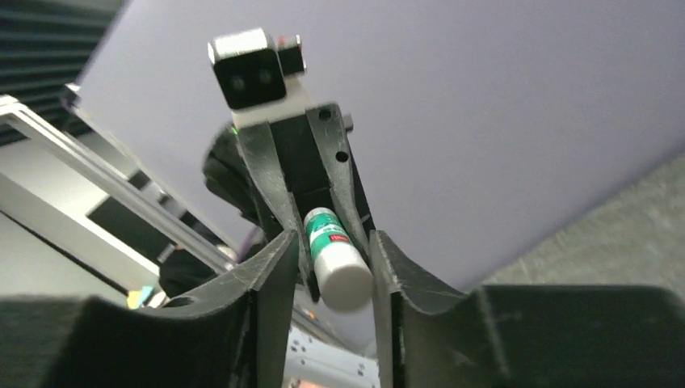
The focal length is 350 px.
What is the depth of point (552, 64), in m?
0.588
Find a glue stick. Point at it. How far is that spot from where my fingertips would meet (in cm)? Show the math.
Where the fingertips would meet: pixel (335, 236), depth ≈ 14.9 cm
Glue stick: pixel (341, 268), depth ≈ 14.0 cm
Ahead = object depth - fingertip depth = 14.0 - 14.9 = -0.9 cm
Right of the fingertips ≈ 0.3 cm
Down from the fingertips ≈ 1.2 cm
Total distance = √(ahead² + right² + down²) = √((-0.9)² + 0.3² + 1.2²) = 1.5 cm
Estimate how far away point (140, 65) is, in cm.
68.1
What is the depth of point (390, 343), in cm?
8.3
